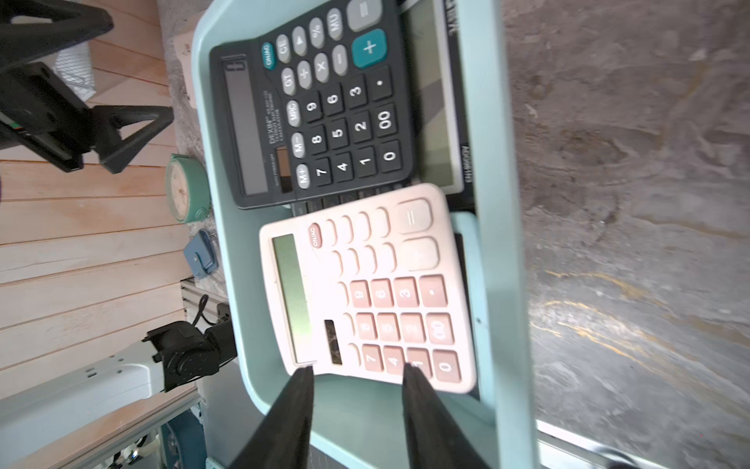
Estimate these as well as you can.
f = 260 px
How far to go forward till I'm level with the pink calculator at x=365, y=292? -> 0.081 m.
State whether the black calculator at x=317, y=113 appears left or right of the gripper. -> Left.
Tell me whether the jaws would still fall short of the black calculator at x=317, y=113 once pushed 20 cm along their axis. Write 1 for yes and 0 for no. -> 0
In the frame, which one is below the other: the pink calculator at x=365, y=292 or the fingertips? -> The fingertips.
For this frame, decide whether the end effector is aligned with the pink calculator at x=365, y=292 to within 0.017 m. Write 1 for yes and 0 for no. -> 0
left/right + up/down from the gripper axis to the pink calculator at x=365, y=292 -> 0.002 m right and 0.027 m down.
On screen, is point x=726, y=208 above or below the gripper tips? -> Above.
